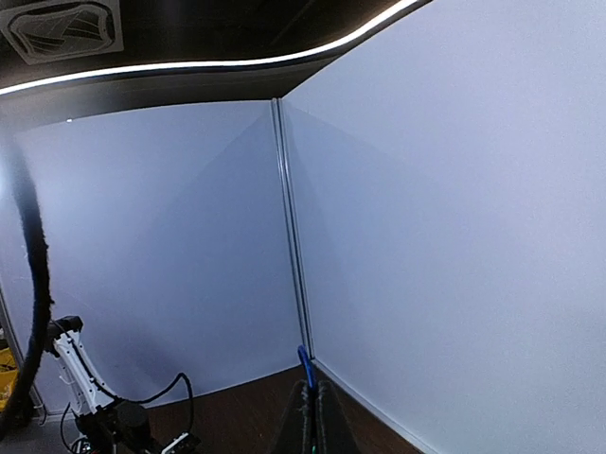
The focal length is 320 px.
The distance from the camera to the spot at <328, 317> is 98.6 cm.
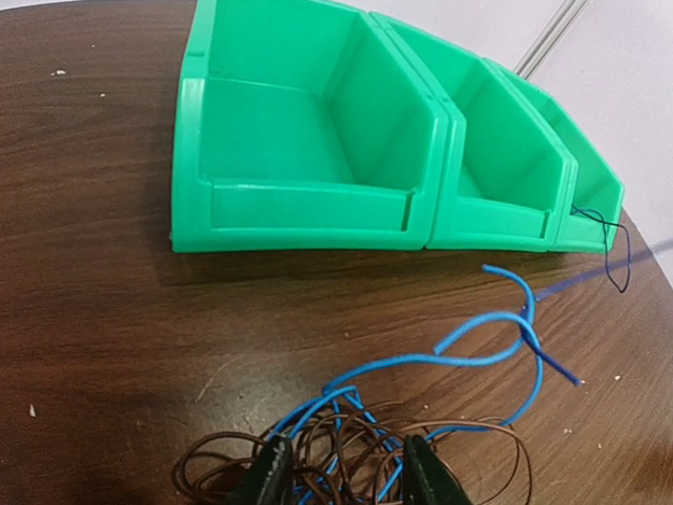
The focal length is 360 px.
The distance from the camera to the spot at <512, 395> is 18.1 cm.
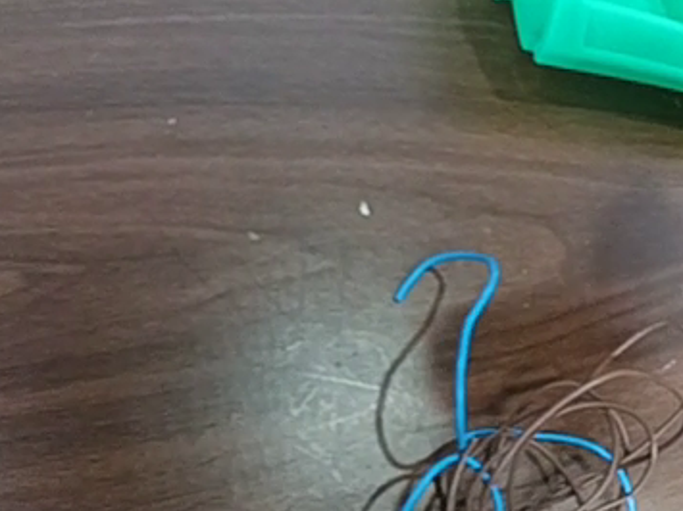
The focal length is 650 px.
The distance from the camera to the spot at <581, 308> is 22.2 cm.
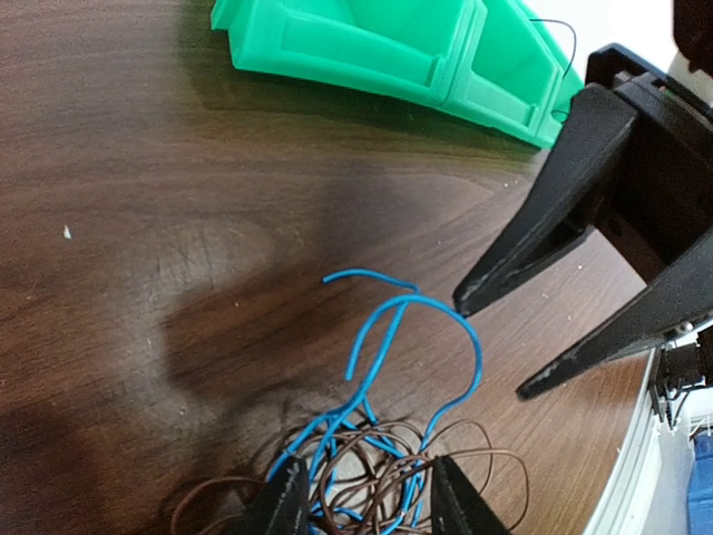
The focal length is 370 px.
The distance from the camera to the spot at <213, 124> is 14.0 cm.
